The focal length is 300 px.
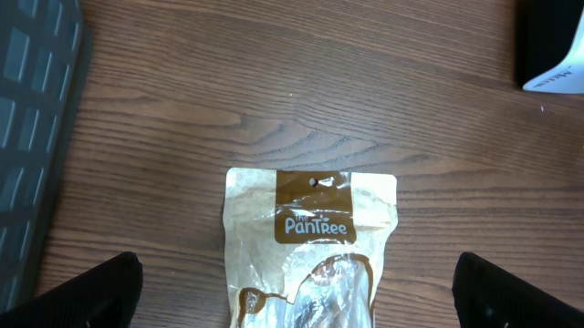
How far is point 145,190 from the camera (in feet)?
0.823

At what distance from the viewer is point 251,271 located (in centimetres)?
24.4

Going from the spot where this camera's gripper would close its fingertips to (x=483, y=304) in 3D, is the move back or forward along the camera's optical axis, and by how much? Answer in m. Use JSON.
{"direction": "back", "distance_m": 0.021}

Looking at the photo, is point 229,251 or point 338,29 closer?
point 229,251

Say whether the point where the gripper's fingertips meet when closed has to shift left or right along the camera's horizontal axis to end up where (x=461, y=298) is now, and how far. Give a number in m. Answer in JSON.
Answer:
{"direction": "right", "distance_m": 0.049}

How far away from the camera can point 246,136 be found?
0.874 feet

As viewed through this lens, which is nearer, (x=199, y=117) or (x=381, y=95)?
(x=199, y=117)

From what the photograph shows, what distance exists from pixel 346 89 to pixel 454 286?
0.734ft

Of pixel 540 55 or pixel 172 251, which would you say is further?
pixel 540 55

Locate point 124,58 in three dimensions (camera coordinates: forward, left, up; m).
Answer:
(0.253, 0.145, 0.091)

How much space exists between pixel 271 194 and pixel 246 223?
3.2cm

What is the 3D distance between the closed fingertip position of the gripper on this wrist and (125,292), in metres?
0.049

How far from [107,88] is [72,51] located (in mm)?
46

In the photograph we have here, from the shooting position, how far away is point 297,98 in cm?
27.5

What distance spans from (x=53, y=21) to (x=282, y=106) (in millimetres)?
169

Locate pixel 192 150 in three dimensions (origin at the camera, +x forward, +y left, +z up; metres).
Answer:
(0.258, 0.088, 0.012)

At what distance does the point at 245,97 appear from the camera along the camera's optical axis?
0.268m

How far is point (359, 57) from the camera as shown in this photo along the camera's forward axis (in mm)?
286

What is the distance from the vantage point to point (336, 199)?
264 millimetres

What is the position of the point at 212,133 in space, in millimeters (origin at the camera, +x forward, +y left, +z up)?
(262, 72, 28)

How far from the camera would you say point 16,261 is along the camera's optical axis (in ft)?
0.624

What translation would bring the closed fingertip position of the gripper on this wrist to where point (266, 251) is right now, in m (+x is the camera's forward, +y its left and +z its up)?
(0.147, 0.021, -0.037)

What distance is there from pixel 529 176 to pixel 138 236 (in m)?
0.388

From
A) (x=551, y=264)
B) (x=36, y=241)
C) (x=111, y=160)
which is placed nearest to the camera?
(x=36, y=241)

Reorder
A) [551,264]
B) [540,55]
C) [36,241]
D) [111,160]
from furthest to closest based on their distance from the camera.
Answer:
[551,264], [540,55], [111,160], [36,241]

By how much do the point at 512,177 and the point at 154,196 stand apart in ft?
1.153

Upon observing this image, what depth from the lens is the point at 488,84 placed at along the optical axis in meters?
0.307
